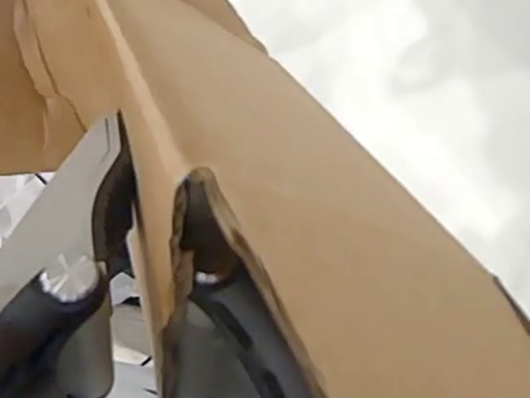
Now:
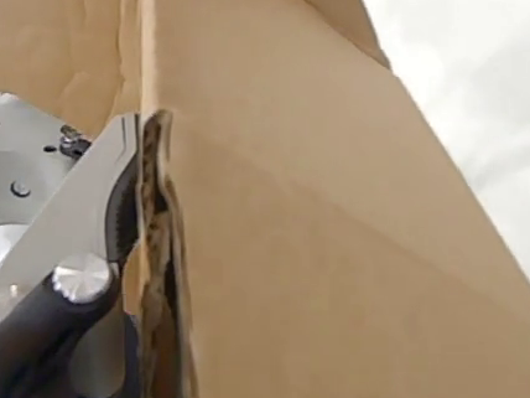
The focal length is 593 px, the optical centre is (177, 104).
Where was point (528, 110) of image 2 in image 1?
out of view
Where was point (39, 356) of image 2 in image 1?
on the gripper
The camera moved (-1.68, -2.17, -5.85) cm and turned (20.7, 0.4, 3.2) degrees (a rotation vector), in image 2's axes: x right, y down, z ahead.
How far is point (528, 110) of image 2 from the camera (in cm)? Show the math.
Same point in image 1: out of view, so can't triangulate
Estimated depth ≈ 32.4 cm
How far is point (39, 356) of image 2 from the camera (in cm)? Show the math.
Same point in image 1: it moves with the camera, so can't triangulate
Estimated depth ≈ 7.5 cm
